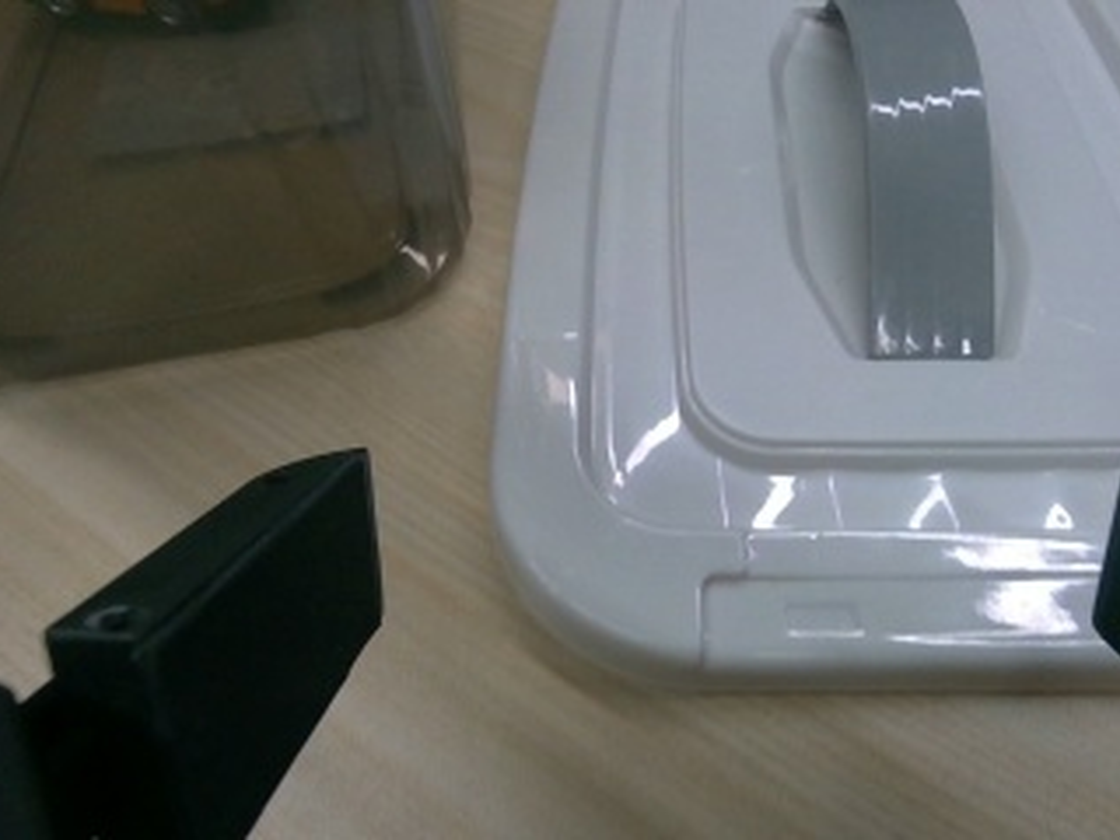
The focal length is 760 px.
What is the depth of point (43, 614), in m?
0.136
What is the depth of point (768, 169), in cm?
17.9
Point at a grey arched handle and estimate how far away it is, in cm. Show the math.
Pixel: (932, 264)
Endpoints: (868, 185), (989, 168)
Apparent size = sqrt((989 - 868)**2 + (185 - 168)**2) = 122 px
Real size ~ 2.5 cm
Depth = focal length * real size / apparent size = 760 * 2.5 / 122 = 15.6 cm
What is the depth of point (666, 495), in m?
0.137
